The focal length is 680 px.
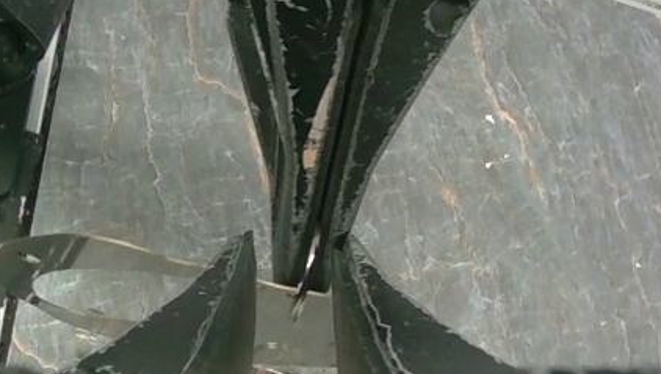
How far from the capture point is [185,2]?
0.543 meters

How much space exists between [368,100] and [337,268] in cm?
3.6

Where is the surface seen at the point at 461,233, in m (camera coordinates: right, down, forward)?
(0.112, 0.040, 0.592)

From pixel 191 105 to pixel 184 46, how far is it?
0.167ft

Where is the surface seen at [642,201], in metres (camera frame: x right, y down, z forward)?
(0.314, 0.014, 0.696)

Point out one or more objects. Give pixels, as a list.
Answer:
- band (110, 258)

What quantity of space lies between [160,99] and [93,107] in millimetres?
50

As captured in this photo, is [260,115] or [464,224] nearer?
[260,115]

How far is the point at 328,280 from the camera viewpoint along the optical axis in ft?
0.540

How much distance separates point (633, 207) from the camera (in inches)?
27.07

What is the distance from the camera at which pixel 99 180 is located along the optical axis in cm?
47.5

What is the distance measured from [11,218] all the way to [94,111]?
9.7 centimetres

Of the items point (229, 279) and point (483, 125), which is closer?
point (229, 279)

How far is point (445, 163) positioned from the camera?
606mm

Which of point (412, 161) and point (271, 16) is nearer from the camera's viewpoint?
point (271, 16)

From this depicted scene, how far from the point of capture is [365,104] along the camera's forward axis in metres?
0.138

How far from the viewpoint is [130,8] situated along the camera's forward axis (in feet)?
1.710

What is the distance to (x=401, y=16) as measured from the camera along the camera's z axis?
126 mm
